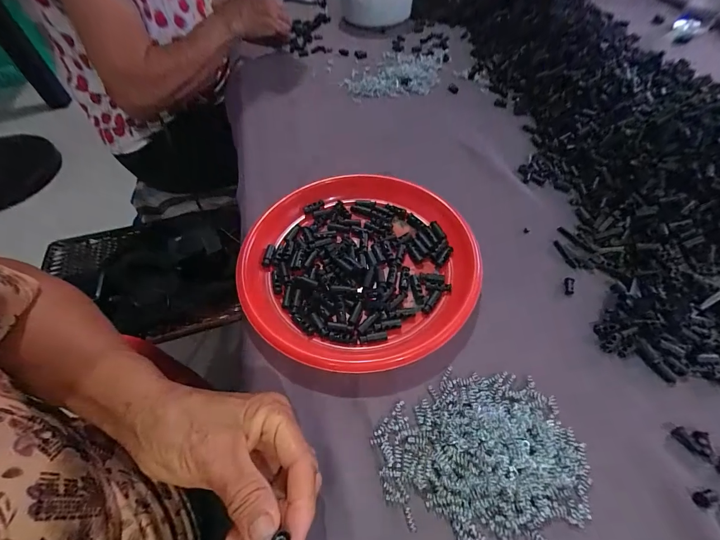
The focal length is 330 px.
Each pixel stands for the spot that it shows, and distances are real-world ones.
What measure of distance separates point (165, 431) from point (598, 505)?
0.280 metres

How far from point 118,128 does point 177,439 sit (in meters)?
0.625

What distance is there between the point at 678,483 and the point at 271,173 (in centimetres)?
70.2

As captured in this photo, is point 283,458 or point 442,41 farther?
point 442,41

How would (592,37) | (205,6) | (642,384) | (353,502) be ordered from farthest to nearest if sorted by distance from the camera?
(205,6), (592,37), (642,384), (353,502)

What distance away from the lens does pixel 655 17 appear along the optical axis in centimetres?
65.6

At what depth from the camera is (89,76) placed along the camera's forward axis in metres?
0.546

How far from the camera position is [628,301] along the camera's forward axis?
303 millimetres

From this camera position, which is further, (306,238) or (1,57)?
(1,57)

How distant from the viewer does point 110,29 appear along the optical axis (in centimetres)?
45.5

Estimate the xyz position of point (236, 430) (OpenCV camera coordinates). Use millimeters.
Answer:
(-73, 95, 198)

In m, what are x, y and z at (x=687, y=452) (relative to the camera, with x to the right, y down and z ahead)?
(0.234, 0.130, 0.239)

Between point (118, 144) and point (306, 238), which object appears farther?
point (118, 144)

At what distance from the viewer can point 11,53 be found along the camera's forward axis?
123.6 cm

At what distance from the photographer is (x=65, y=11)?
450 millimetres

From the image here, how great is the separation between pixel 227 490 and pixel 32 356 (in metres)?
0.182

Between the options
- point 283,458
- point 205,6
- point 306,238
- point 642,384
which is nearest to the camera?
point 283,458

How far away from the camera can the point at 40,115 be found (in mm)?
1377

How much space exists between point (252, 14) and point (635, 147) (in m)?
0.575

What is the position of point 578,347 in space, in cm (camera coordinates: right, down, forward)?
(19.0, 6.8, 29.0)

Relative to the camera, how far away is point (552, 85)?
0.489m

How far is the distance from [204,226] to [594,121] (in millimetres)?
591

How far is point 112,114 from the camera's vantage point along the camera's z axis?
0.575m
